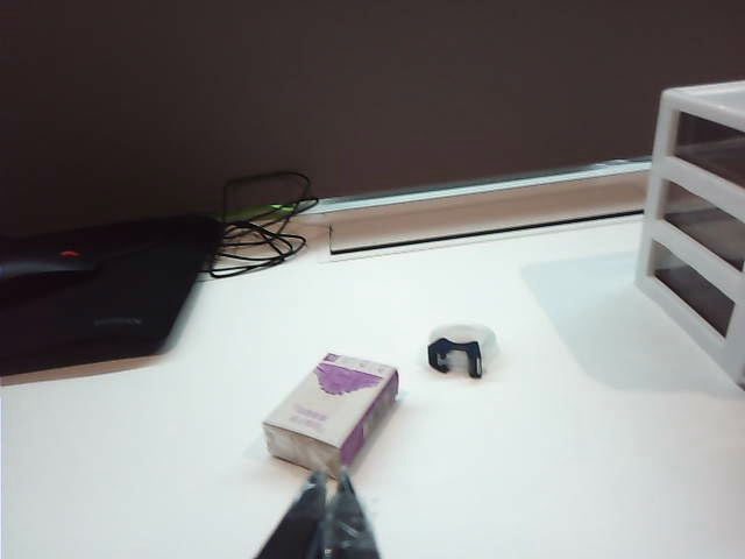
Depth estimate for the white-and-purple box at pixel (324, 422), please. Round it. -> 30 centimeters, roughly.
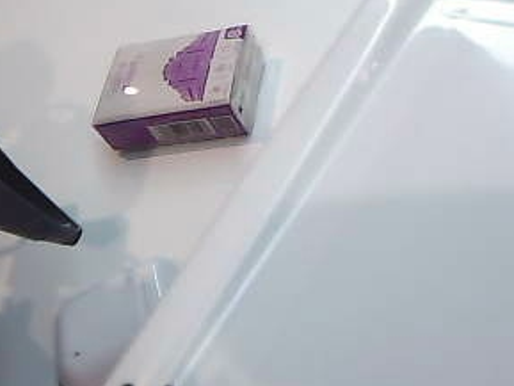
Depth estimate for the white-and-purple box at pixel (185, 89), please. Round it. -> 38 centimeters, roughly.
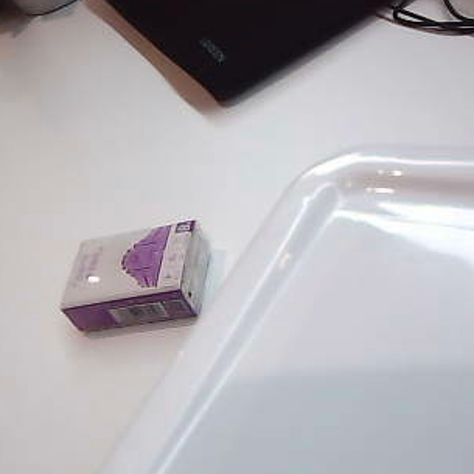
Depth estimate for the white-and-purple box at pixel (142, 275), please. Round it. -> 38 centimeters, roughly.
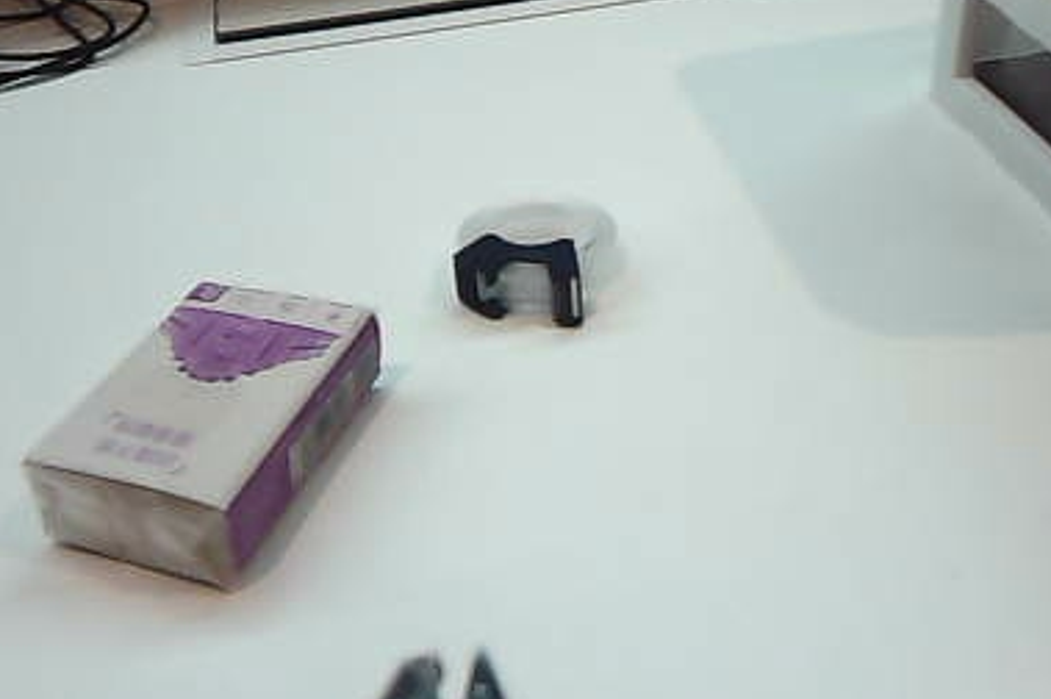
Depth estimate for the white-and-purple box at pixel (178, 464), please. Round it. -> 28 centimeters, roughly.
